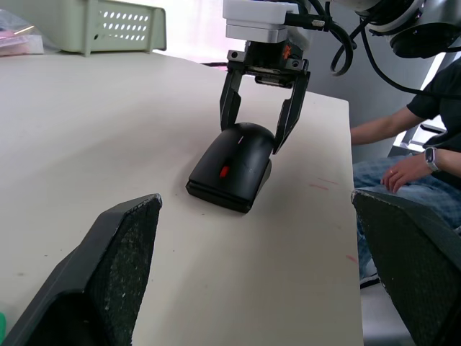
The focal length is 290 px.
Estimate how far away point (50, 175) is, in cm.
22.1
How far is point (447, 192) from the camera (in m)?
0.921
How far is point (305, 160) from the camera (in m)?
0.343
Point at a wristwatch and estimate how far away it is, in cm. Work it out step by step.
Location: (429, 153)
Endpoints: (429, 147), (433, 172)
Size in pixels = sqrt((433 - 429)^2 + (172 - 147)^2) = 25 px
Physical size: about 7.4 cm
Distance = focal length * physical size / size in pixels = 290 * 7.4 / 25 = 85.8 cm
